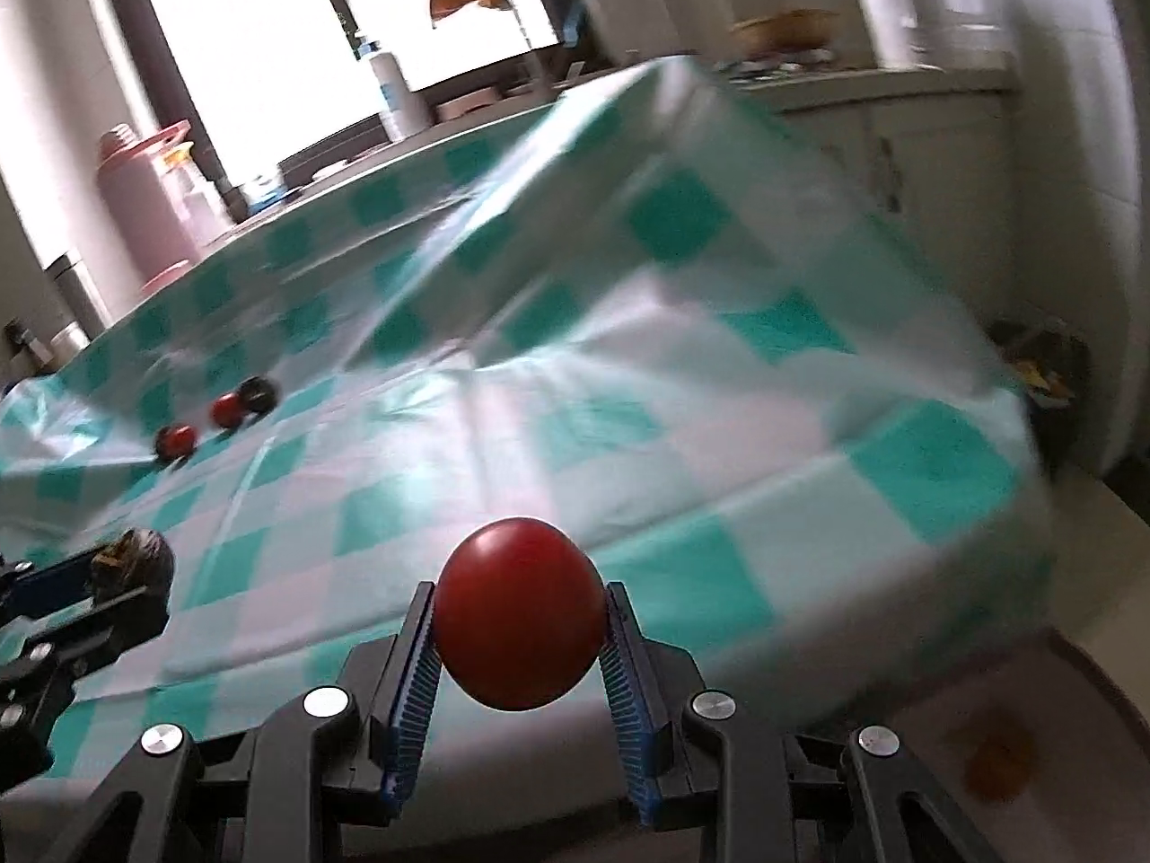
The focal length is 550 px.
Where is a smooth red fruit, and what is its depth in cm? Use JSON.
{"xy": [520, 603], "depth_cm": 9.9}
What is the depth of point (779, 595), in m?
0.160
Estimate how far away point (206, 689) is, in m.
0.214
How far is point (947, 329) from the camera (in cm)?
20.5
